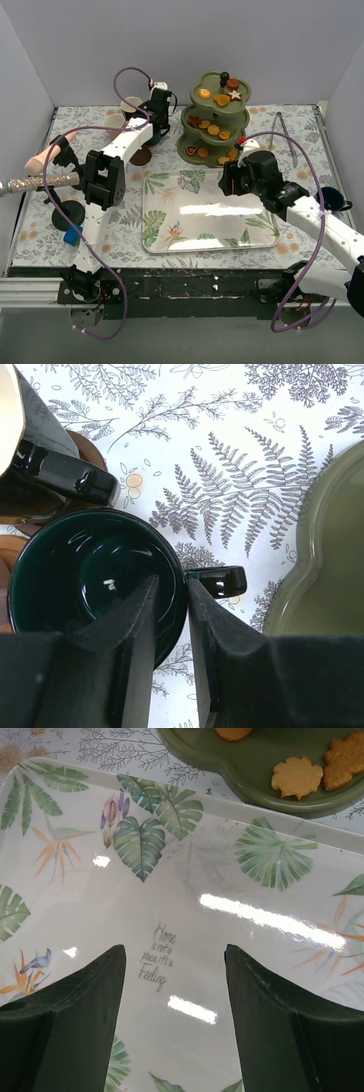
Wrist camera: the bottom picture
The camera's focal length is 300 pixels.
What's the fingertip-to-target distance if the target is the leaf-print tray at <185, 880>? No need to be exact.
15 centimetres
